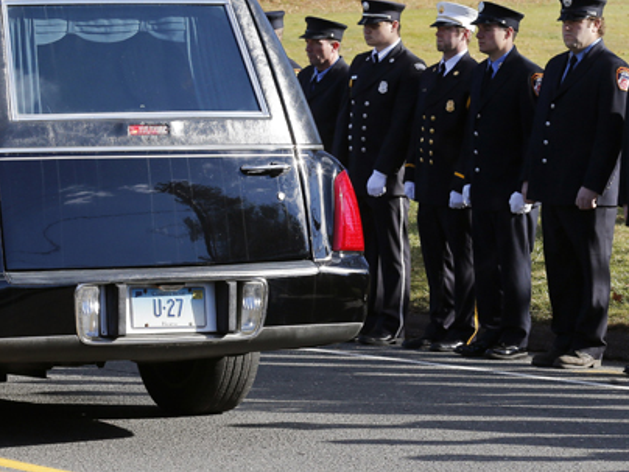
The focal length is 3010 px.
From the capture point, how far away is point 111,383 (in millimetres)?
16445

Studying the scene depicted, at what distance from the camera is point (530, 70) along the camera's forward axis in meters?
19.3

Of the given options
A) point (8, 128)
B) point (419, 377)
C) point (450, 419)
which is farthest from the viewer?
point (419, 377)

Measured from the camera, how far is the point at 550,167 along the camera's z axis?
18.5 m

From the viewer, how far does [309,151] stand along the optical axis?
1314 cm

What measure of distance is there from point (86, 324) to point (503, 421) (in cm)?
311

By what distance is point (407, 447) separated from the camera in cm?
1310

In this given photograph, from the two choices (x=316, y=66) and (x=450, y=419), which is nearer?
(x=450, y=419)

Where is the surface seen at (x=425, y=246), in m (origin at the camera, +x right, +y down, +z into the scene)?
(0.77, 0.08, 20.93)

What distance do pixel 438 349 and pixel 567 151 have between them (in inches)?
83.6

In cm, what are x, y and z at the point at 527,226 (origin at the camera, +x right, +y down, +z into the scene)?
(138, -6, 1948)

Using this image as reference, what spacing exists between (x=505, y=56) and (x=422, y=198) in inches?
56.8

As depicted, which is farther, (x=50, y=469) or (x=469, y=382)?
(x=469, y=382)

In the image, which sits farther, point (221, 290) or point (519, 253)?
point (519, 253)

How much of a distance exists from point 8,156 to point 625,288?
12.5 m

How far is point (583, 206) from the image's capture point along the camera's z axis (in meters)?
18.2

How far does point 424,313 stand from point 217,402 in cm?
879

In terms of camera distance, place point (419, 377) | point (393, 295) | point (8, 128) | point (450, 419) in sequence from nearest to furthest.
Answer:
1. point (8, 128)
2. point (450, 419)
3. point (419, 377)
4. point (393, 295)

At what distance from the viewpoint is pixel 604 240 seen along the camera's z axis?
730 inches

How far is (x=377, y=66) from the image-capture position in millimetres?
20935

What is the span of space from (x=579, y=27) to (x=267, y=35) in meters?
5.26

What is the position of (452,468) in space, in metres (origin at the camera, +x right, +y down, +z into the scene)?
(0.56, 0.95, 12.29)

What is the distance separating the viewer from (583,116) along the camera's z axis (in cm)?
1833
